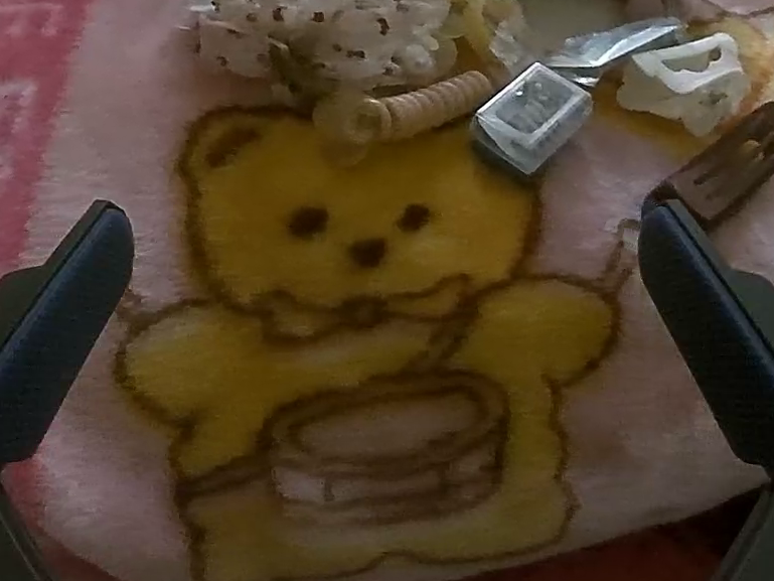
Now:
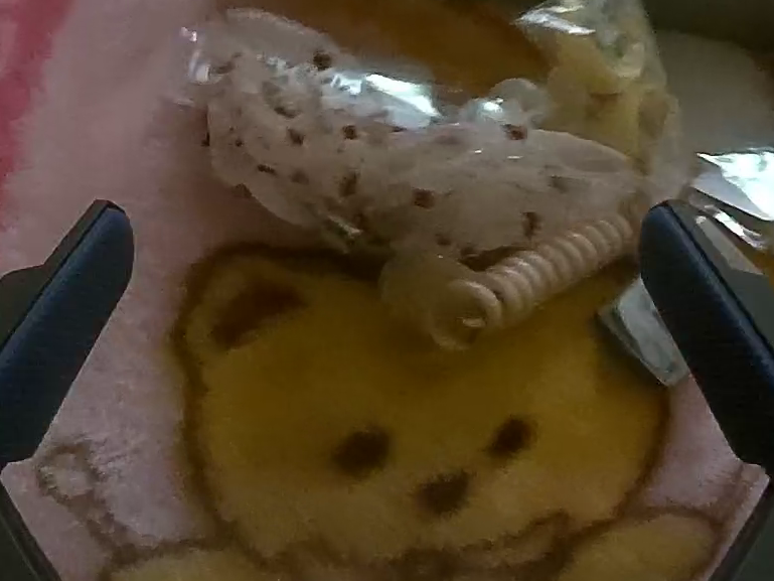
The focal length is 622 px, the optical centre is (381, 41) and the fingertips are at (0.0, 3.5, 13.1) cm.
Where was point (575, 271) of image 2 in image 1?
[445, 105]
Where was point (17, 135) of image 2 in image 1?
[68, 64]
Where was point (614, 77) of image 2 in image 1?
out of view
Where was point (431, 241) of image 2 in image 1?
[345, 87]
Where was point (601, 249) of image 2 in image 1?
[466, 94]
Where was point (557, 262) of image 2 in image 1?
[432, 97]
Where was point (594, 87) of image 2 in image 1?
out of view
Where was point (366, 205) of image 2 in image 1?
[305, 73]
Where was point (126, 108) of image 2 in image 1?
[144, 40]
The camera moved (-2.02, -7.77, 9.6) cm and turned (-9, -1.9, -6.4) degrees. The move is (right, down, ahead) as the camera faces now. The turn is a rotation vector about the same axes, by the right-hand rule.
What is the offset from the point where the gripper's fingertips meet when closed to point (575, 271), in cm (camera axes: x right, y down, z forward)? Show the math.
Same point in image 1: (445, 105)
Lens distortion: too large to triangulate
Depth by eye ≈ 16.6 cm
Right of the camera ≈ 5.6 cm
Down from the camera ≈ 6.7 cm
From the fingertips = (right, down, depth) - fingertips = (5.6, 6.7, 16.6) - (0.0, 3.5, 13.1) = (5.6, 3.2, 3.5) cm
Between the fingers? no
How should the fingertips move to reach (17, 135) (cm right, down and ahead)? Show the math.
Same point in image 1: (68, 64)
Lens distortion: too large to triangulate
Depth by eye ≈ 17.3 cm
Right of the camera ≈ -11.7 cm
Down from the camera ≈ 3.0 cm
From the fingertips = (right, down, depth) - fingertips = (-11.7, 3.0, 17.3) - (0.0, 3.5, 13.1) = (-11.7, -0.5, 4.2) cm
Between the fingers? no
